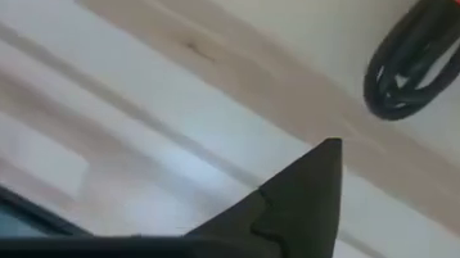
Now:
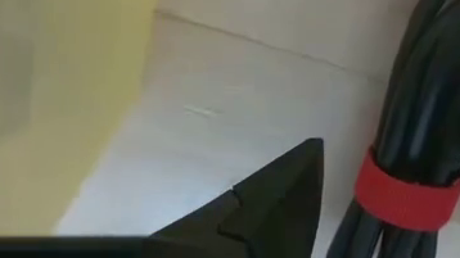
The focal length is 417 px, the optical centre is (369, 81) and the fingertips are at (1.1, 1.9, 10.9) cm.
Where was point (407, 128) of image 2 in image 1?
out of view
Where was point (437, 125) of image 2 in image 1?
out of view
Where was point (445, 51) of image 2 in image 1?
out of view
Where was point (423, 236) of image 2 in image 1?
out of view
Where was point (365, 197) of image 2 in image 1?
out of view
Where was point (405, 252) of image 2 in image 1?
[459, 28]
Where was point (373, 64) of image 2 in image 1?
out of view
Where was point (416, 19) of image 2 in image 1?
out of view
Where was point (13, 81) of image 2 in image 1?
out of view
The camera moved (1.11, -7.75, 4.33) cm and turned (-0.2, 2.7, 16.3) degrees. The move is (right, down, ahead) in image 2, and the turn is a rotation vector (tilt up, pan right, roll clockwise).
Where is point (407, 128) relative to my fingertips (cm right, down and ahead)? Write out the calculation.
Match in image 1: out of view, so can't triangulate
Estimated depth ~ 11.1 cm
Right of the camera = (x - centre x) * depth / focal length = (407 - 369) * 11.1 / 417 = 1.0 cm
Down from the camera = (y - centre y) * depth / focal length = (128 - 81) * 11.1 / 417 = 1.3 cm
Offset = (right, down, depth) - fingertips = (1.0, 1.3, 11.1) - (1.1, 1.9, 10.9) = (-0.1, -0.6, 0.2) cm
Between the fingers? yes
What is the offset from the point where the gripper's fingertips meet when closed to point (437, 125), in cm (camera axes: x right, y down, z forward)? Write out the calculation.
Match in image 1: out of view, so can't triangulate
Estimated depth ~ 11.0 cm
Right of the camera = (x - centre x) * depth / focal length = (437 - 369) * 11.0 / 417 = 1.8 cm
Down from the camera = (y - centre y) * depth / focal length = (125 - 81) * 11.0 / 417 = 1.2 cm
Offset = (right, down, depth) - fingertips = (1.8, 1.2, 11.0) - (1.1, 1.9, 10.9) = (0.7, -0.7, 0.1) cm
Between the fingers? yes
